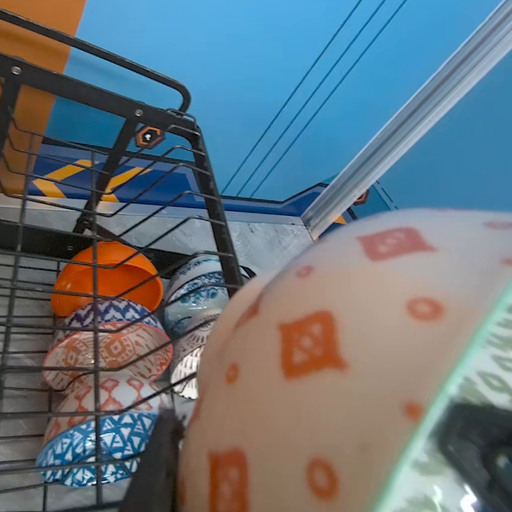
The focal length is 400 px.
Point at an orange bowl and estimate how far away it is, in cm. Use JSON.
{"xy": [126, 272], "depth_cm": 40.8}
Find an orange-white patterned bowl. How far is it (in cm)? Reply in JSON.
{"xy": [414, 315], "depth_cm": 6.4}
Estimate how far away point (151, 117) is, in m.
0.345
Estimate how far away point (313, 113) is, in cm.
65.6
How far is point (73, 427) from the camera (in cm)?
31.3
